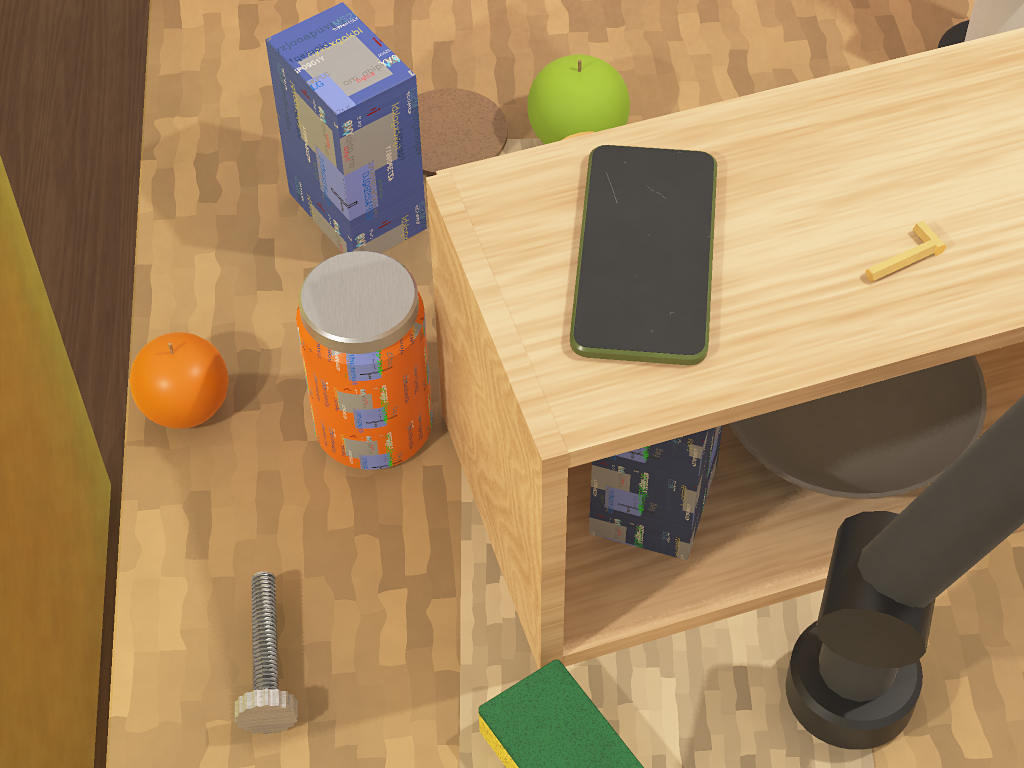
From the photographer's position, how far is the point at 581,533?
1183mm

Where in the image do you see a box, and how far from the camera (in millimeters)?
(349, 131), 1236 millimeters

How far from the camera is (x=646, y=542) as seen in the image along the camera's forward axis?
1.168 metres

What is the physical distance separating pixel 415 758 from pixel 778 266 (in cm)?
37.1

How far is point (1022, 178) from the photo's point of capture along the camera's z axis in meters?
1.065

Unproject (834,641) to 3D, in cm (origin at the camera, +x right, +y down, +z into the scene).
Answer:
(18.2, 14.5, 102.1)

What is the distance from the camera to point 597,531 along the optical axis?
1176 mm

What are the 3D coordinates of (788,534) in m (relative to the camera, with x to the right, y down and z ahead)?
(0.180, 0.098, 1.181)

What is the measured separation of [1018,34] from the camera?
1.138 metres

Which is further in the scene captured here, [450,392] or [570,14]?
[570,14]

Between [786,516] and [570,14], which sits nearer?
[786,516]

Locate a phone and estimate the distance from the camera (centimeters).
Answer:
(645, 256), 102.0 centimeters

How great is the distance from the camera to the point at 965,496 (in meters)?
0.908

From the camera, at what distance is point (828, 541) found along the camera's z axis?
1178 mm

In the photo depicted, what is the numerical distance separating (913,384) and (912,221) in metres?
0.223

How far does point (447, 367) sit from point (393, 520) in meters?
0.112

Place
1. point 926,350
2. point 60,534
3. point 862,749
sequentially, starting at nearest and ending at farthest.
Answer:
point 926,350 < point 862,749 < point 60,534

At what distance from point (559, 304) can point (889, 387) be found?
335 mm

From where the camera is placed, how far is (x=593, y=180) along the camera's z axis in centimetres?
105.6
